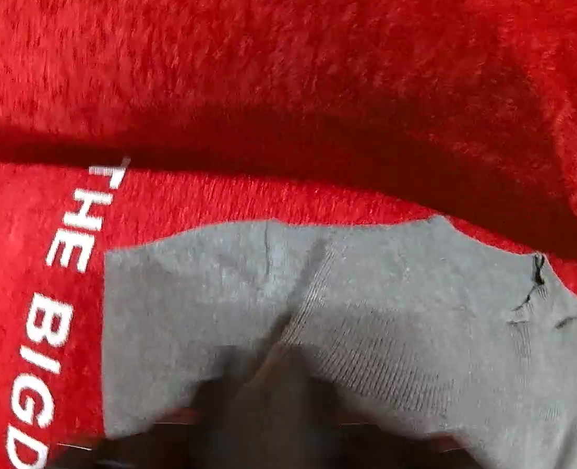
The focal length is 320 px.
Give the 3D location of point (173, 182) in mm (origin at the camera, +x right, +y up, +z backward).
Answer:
(-70, 33, -189)

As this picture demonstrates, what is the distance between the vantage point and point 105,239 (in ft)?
0.55

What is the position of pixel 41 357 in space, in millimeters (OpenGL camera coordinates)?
(-138, -66, -130)

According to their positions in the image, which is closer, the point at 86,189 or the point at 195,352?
the point at 195,352

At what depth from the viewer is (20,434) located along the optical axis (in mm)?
105

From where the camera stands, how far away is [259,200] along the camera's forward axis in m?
0.19

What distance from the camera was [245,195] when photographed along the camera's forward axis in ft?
0.63

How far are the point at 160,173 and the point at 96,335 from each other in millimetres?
106

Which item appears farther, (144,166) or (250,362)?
(144,166)

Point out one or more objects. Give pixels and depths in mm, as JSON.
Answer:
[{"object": "sweater", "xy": [421, 333], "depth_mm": 145}]

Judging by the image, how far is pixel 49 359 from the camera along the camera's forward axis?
13.0 cm

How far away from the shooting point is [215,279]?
14.3 centimetres

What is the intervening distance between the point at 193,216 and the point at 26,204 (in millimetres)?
130

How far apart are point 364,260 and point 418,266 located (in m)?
0.03

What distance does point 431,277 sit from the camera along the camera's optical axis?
0.527 ft

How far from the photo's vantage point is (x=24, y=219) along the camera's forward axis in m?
0.17

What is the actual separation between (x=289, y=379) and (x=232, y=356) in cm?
2.7
